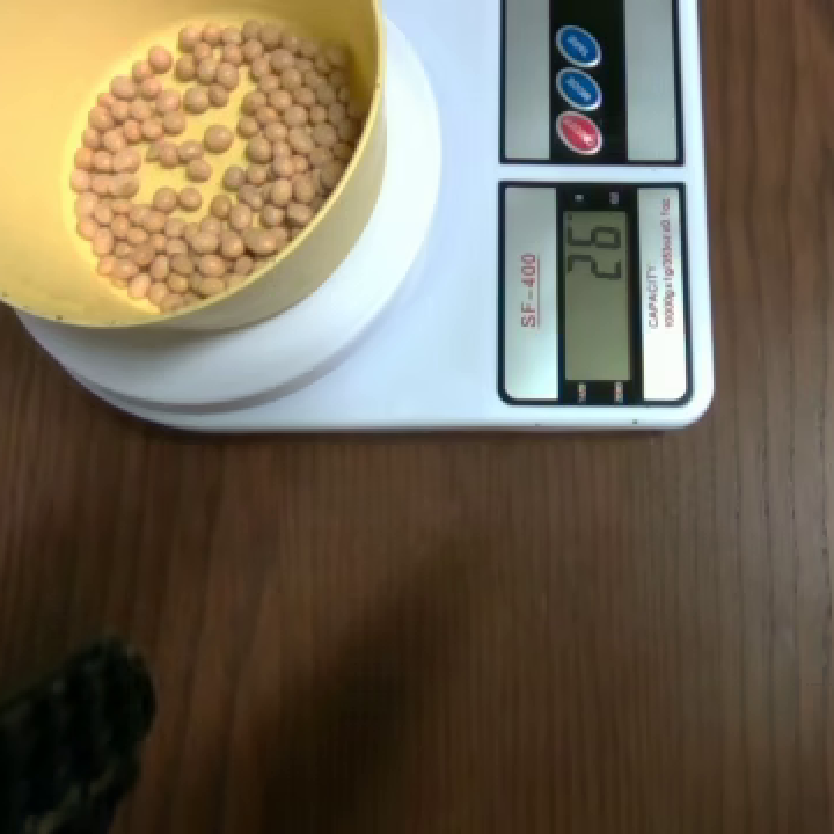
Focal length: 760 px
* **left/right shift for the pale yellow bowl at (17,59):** Left 13.0 cm.
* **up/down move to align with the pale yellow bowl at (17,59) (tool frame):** Up 7.1 cm.
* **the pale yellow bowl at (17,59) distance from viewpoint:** 19.9 cm.
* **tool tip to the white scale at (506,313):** 13.9 cm.
